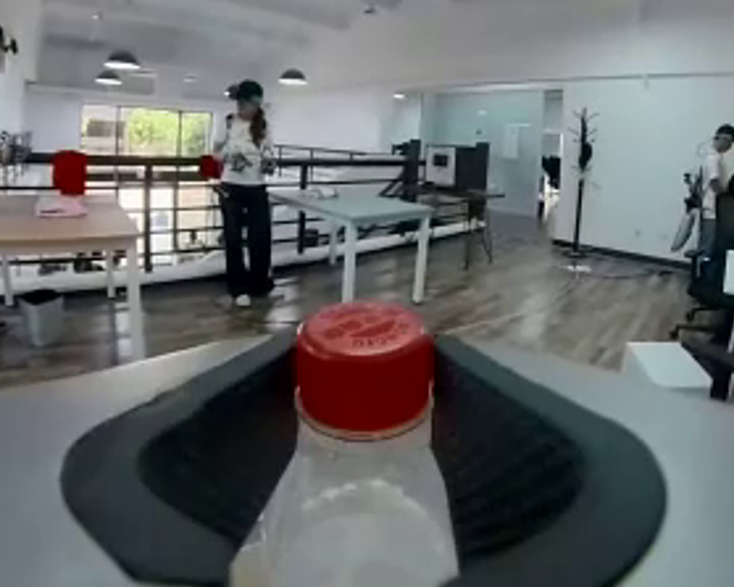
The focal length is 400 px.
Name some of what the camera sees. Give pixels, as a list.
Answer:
- bottle (356, 527)

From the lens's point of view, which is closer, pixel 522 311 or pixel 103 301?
pixel 103 301

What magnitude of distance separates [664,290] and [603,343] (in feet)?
4.760

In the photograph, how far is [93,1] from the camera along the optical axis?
14.065ft

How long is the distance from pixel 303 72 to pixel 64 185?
460.3 cm

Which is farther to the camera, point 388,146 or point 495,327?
point 388,146

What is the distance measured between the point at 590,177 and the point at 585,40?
169.8cm

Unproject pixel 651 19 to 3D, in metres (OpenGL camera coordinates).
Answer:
(3.272, 2.750, -3.125)

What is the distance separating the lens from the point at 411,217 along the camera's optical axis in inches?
110.30

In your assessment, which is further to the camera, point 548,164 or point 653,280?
point 548,164

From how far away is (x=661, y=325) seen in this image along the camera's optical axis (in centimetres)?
269.3

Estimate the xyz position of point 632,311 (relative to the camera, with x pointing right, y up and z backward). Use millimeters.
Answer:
(2087, -270, -2956)

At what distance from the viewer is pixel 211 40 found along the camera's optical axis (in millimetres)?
5261

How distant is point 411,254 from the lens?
15.027 feet

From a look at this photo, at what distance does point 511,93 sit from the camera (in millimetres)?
4738

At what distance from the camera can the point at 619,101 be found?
12.282ft

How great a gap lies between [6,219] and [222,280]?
193.7cm

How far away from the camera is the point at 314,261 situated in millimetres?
4093
